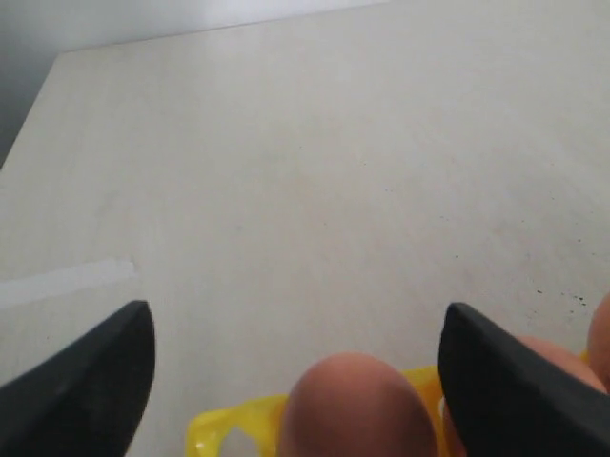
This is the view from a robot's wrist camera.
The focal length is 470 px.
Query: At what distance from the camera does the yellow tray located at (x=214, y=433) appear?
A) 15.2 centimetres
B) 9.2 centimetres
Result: A) 15.2 centimetres
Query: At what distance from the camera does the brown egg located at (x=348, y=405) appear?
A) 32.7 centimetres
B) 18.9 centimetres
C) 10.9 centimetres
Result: C) 10.9 centimetres
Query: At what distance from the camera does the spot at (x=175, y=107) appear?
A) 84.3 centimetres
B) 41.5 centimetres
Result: B) 41.5 centimetres
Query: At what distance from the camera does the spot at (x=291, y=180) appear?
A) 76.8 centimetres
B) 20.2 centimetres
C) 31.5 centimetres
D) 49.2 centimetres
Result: C) 31.5 centimetres
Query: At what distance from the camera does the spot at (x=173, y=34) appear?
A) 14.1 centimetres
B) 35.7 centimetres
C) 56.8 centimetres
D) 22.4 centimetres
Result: C) 56.8 centimetres
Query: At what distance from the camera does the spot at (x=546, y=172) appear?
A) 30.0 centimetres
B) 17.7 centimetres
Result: A) 30.0 centimetres
